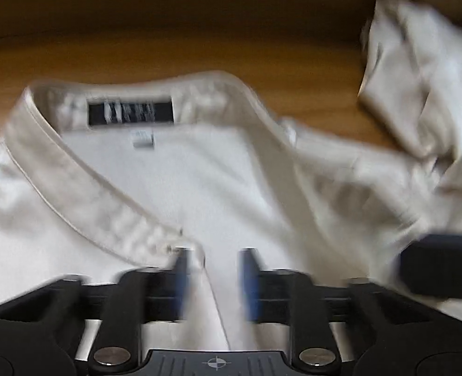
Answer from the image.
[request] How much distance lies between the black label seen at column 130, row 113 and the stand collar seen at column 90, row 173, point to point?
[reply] Straight line: 0.060 m.
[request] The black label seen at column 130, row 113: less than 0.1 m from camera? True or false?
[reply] false
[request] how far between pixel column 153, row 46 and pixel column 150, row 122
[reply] approx 0.075 m
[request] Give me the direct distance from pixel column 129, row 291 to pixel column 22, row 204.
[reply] I get 0.112 m.
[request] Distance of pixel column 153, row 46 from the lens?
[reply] Pixel column 153, row 46 sits about 0.244 m away.
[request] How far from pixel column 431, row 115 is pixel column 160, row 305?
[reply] approx 0.252 m
